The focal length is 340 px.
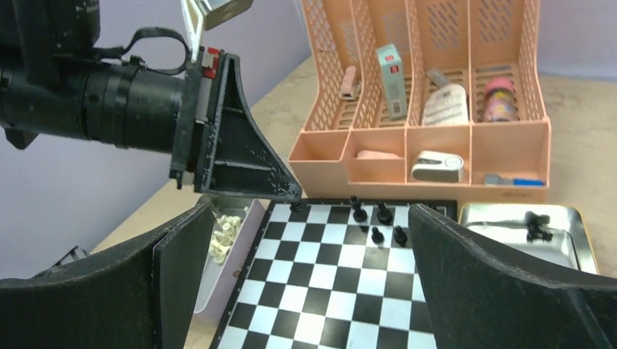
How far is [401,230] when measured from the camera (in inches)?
16.32

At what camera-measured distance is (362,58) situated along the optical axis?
1.780 ft

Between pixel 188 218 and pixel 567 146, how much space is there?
0.515 m

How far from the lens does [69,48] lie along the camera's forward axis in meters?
0.193

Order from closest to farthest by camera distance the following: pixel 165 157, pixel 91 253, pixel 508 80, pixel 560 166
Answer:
pixel 560 166
pixel 508 80
pixel 91 253
pixel 165 157

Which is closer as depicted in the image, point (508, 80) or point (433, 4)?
point (508, 80)

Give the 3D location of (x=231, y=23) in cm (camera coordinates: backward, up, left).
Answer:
(-74.2, 33.5, 16.9)

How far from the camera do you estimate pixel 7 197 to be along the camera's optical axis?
55.6 centimetres

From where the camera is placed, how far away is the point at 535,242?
0.374 meters

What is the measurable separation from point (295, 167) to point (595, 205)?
372 mm

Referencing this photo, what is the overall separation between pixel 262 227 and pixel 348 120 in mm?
266

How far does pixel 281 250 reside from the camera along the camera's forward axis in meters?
0.472

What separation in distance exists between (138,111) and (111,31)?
48.7 centimetres

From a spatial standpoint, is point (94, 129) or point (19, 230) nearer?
point (94, 129)

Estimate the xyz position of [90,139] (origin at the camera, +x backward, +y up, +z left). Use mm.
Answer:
(-223, 23, 146)

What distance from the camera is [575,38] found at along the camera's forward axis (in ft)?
1.694

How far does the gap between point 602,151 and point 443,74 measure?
287mm

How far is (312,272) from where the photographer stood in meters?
0.430

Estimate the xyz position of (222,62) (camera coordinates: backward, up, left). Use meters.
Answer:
(-0.226, 0.075, 0.058)

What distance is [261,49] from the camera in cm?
81.4

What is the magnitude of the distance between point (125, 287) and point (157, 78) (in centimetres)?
17.9

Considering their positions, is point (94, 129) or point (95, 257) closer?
point (95, 257)

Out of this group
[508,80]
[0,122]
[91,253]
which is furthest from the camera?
[91,253]
